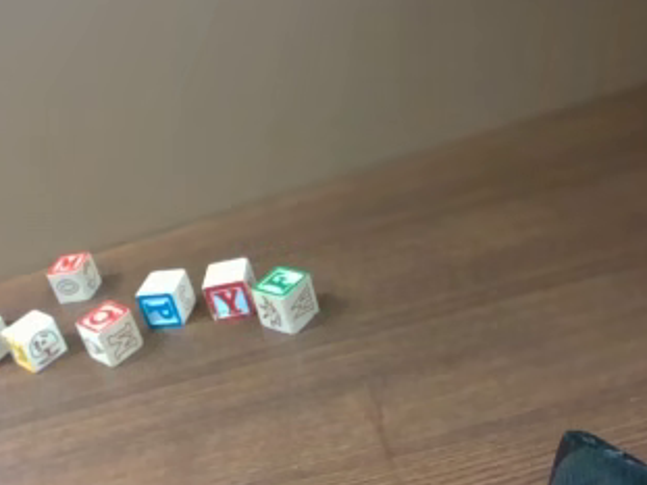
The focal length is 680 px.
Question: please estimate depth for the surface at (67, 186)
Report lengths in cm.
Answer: 58 cm.

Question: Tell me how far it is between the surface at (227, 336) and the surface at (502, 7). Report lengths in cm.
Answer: 37 cm.

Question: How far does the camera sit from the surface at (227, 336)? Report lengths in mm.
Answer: 453 mm.

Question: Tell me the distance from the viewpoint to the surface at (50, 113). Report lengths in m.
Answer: 0.55 m.

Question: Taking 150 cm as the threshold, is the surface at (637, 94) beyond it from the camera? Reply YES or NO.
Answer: NO.

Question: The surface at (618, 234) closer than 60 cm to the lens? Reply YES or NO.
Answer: YES.

